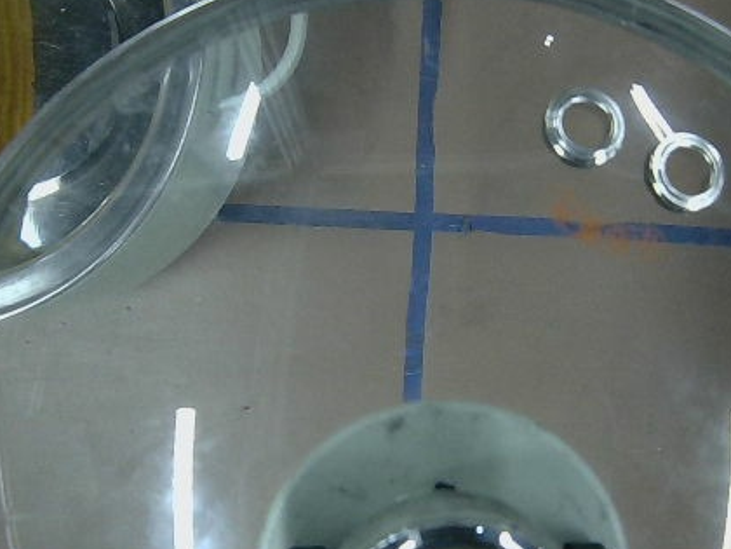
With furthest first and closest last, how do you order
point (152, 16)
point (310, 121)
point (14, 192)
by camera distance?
point (310, 121)
point (152, 16)
point (14, 192)

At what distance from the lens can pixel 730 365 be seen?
0.444 m

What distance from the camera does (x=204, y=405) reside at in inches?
17.94

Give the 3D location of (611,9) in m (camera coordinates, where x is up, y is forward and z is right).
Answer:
(0.056, 0.173, 0.053)

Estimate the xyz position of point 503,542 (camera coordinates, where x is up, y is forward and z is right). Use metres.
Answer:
(-0.042, 0.125, 0.022)

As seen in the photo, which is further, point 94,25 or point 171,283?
point 171,283

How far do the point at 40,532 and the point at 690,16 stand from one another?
0.394 metres

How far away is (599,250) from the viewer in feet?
1.446

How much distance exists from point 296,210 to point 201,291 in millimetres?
70

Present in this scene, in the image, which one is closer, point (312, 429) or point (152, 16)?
point (152, 16)

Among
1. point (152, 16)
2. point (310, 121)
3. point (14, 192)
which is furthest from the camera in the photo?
point (310, 121)

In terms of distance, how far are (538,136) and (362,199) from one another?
0.329ft

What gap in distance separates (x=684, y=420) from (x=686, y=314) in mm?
60

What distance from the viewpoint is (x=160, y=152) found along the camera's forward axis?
1.030ft

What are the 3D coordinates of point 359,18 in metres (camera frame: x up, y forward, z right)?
(0.135, 0.432, -0.003)

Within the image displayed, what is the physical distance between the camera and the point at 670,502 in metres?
0.453

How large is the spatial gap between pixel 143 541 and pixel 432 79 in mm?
287

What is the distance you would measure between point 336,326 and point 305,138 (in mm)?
104

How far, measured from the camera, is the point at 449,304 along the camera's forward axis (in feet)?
1.464

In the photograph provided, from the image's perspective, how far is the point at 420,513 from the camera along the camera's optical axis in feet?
0.433

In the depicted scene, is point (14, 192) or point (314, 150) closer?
point (14, 192)

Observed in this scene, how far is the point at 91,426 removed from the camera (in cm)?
45.8

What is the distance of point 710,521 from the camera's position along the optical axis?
45.3 cm
